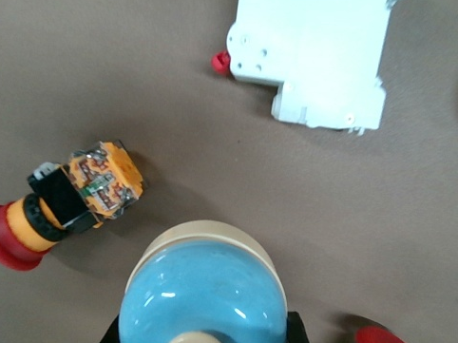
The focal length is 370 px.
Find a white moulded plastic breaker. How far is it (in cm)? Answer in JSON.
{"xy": [320, 41], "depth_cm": 14.8}
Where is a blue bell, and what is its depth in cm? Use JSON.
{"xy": [202, 324], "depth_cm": 11.3}
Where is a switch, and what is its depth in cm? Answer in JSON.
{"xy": [68, 203], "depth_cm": 17.5}
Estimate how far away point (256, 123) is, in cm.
19.1
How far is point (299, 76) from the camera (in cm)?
15.1
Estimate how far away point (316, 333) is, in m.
0.217
